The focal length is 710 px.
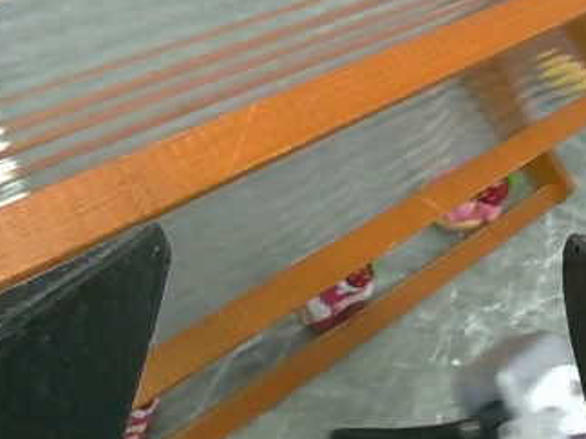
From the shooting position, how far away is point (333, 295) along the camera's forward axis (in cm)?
49.2

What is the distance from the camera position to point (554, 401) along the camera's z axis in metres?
0.229

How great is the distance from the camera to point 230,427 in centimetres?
46.9

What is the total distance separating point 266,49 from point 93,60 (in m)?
0.062

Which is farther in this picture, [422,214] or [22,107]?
[422,214]

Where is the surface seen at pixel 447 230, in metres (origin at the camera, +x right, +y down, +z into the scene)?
(0.131, 0.009, 0.591)

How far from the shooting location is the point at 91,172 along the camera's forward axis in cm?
21.2

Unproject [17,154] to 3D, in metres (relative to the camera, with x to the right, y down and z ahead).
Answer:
(-0.082, -0.020, 0.224)

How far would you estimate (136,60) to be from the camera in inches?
9.75

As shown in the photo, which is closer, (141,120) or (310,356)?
(141,120)

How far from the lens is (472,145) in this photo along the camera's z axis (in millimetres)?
631

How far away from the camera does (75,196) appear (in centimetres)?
20.8

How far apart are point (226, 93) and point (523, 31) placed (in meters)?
0.135

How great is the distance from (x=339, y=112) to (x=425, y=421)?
354mm

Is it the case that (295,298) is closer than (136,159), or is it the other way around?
(136,159)

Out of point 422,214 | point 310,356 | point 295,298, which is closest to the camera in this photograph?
point 295,298

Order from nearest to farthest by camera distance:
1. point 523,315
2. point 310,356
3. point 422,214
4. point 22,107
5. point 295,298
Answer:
1. point 22,107
2. point 295,298
3. point 422,214
4. point 310,356
5. point 523,315

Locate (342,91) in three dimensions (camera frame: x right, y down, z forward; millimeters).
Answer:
(18, -46, 251)

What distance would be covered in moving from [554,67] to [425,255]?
189mm

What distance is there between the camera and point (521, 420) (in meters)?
0.219

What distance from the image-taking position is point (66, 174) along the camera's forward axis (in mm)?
226

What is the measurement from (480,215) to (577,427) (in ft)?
1.198

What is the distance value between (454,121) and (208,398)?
32.1 centimetres
